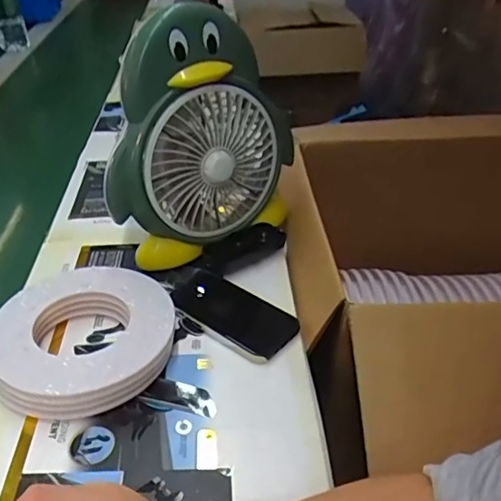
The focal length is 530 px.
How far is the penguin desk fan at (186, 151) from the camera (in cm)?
67.1
